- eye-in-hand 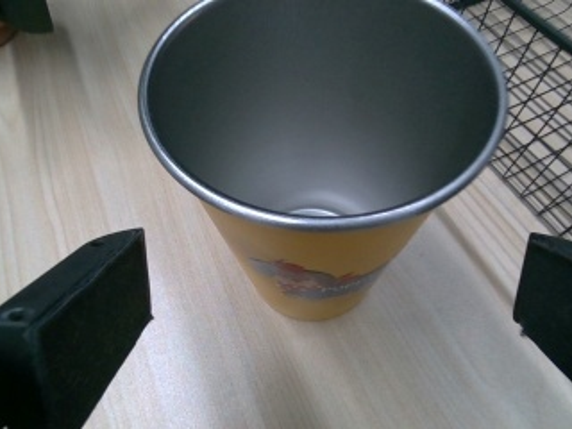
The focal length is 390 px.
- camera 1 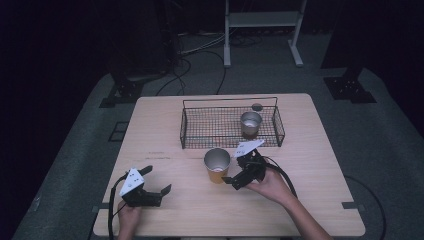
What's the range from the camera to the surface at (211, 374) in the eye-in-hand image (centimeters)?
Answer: 16.5 centimeters
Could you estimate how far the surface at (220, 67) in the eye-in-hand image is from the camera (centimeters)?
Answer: 12.2 centimeters
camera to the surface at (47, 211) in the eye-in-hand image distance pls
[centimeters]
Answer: 20.8 centimeters
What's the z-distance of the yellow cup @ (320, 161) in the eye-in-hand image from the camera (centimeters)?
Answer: 16.9 centimeters
